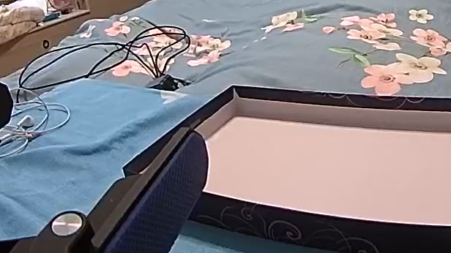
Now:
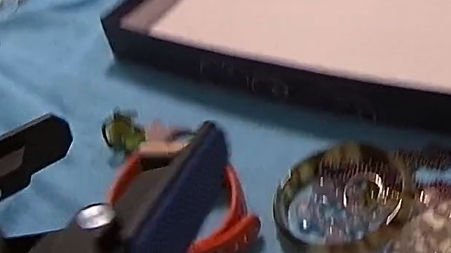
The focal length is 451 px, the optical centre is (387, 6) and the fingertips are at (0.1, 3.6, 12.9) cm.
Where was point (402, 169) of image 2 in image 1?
out of view
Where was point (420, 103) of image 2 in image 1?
[414, 237]
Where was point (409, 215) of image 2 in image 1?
out of view
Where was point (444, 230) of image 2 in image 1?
out of view
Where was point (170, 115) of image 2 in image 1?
out of view
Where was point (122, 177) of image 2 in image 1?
out of view
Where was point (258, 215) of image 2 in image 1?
out of view
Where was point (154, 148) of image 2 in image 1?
out of view
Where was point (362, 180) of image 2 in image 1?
out of view
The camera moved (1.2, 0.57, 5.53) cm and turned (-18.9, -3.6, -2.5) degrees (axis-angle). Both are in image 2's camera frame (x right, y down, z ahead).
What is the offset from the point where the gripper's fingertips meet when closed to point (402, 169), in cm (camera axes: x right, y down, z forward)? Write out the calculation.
Match in image 1: out of view, so can't triangulate
Depth by eye ≈ 19.0 cm
Right of the camera ≈ 0.7 cm
Down from the camera ≈ 7.2 cm
Offset = (right, down, depth) - fingertips = (0.7, 7.2, 19.0) - (0.1, 3.6, 12.9) = (0.6, 3.6, 6.1) cm
Between the fingers? no
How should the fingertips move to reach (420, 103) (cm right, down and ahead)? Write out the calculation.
Match in image 1: (414, 237)
Lens distortion: too large to triangulate
Depth by eye ≈ 21.5 cm
Right of the camera = (x - centre x) * depth / focal length = (420 - 387) * 21.5 / 451 = 1.6 cm
Down from the camera = (y - centre y) * depth / focal length = (103 - 6) * 21.5 / 451 = 4.6 cm
Offset = (right, down, depth) - fingertips = (1.6, 4.6, 21.5) - (0.1, 3.6, 12.9) = (1.5, 1.0, 8.6) cm
Between the fingers? no
